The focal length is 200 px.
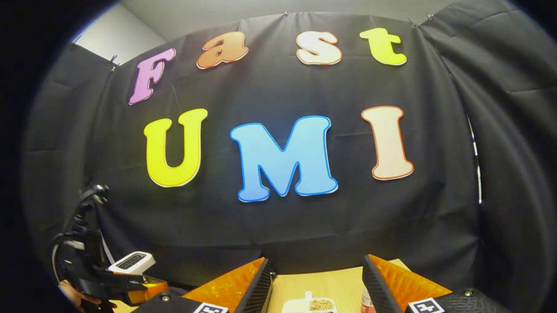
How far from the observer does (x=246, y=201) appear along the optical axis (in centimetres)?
67.4

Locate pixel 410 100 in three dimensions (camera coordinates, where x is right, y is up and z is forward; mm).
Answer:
(522, 281, 649)

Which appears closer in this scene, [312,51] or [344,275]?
[344,275]

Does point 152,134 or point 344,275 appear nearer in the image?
point 344,275

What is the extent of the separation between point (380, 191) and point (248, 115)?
57.0 cm

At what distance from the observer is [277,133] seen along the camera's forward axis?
0.68 metres

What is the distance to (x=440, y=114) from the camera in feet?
2.02

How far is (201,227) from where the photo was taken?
2.244 ft

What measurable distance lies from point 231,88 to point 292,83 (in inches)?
9.12

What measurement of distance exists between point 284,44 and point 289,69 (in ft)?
0.55

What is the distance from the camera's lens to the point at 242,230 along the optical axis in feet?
2.20

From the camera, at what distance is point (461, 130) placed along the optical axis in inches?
22.48

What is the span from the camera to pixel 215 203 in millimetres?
686

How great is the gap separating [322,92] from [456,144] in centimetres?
61.8

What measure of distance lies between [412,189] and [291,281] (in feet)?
1.99

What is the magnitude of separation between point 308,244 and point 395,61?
3.097 ft

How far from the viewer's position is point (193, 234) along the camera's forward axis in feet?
2.25

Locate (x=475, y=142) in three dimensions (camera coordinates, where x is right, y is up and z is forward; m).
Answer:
(0.832, 0.109, 0.533)

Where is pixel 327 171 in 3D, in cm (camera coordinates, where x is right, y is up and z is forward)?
(16.5, -5.7, 65.2)

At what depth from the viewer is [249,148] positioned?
27.04 inches
